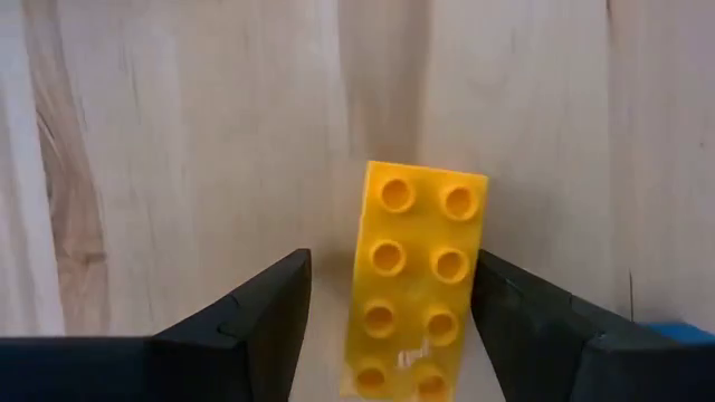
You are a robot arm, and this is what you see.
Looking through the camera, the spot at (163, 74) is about 10.6 cm away.
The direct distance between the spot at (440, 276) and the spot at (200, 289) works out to 7.3 cm.
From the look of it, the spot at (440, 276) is 8.9 cm from the camera.
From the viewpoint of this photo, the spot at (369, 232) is 8.9 cm away.
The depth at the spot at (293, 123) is 10.8 cm.
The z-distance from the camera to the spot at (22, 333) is 11.1 cm.
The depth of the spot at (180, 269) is 11.1 cm.
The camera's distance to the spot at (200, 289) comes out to 11.1 cm.
